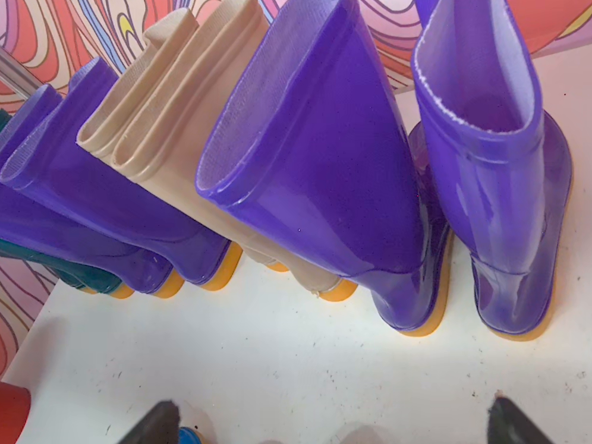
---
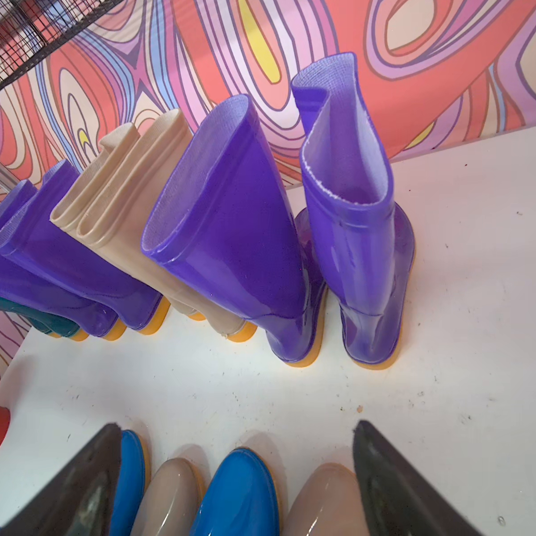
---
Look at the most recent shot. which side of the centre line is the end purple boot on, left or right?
Right
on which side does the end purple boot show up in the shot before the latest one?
Right
